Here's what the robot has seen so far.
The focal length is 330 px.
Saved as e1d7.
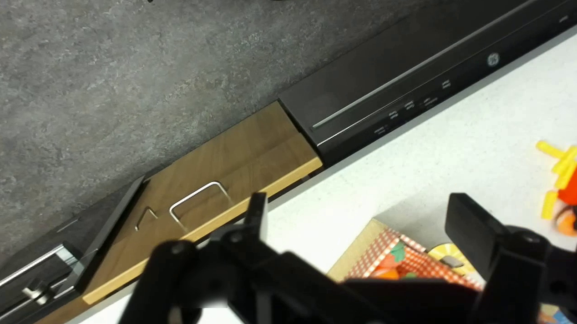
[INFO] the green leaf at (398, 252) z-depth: 48.4 cm
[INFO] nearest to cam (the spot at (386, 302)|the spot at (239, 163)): The spot at (386, 302)
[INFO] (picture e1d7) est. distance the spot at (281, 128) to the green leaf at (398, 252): 48.1 cm
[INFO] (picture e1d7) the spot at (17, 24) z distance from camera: 114.9 cm
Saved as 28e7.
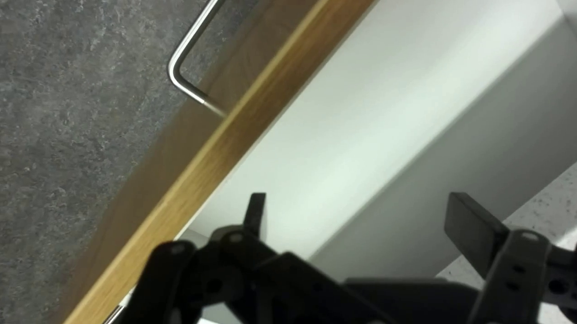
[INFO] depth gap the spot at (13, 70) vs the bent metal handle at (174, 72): 65.4 cm
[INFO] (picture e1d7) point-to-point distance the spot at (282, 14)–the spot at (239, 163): 70.2 cm
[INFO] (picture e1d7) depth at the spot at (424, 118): 50.4 cm
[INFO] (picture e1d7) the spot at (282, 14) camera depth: 123.6 cm
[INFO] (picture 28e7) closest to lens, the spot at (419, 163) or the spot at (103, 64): The spot at (419, 163)
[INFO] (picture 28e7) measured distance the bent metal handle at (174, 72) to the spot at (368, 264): 27.9 cm
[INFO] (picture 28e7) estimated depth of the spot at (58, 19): 85.8 cm
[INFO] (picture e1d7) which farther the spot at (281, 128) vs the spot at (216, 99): The spot at (216, 99)
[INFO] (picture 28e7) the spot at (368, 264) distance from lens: 37.0 cm
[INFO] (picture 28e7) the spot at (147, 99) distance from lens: 99.0 cm
